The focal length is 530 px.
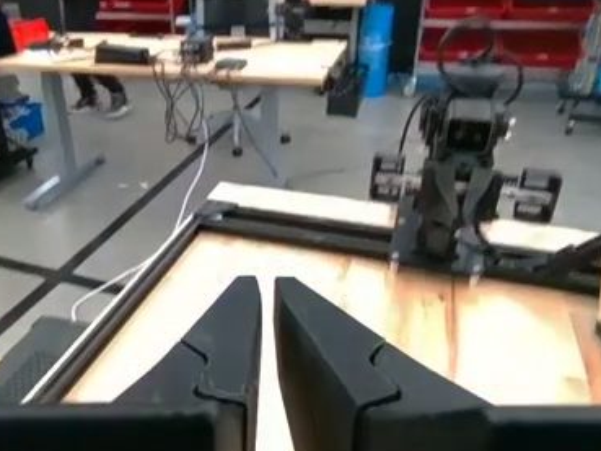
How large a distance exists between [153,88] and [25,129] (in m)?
1.572

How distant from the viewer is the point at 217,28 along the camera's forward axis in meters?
3.112

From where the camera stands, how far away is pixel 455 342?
2.182ft

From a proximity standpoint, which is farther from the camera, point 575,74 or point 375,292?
point 575,74

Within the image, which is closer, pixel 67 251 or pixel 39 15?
pixel 67 251

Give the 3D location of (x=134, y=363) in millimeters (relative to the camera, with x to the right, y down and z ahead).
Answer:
(-194, 161, 595)

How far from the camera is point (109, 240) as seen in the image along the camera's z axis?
2426 millimetres

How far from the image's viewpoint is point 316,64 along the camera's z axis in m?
2.196

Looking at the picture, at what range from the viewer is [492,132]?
21.98 inches

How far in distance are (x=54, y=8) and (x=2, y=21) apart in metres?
3.101

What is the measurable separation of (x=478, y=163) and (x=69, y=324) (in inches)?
27.83

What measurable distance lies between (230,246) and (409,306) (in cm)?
28.3

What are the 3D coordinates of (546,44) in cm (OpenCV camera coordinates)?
(188.0, -140.8, 436.3)

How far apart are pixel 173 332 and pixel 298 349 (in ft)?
1.951

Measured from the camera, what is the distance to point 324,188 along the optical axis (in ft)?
9.856

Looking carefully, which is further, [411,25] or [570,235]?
[411,25]

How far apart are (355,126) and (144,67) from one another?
81.12 inches

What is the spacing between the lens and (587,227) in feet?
9.064

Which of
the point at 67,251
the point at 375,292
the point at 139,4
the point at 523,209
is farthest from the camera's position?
the point at 139,4

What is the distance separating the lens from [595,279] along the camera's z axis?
761mm

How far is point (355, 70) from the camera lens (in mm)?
2506

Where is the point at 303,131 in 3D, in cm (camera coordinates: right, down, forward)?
(0.9, -67.3, 378.6)

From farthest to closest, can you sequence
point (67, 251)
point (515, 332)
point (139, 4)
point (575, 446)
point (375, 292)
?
point (139, 4) → point (67, 251) → point (375, 292) → point (515, 332) → point (575, 446)
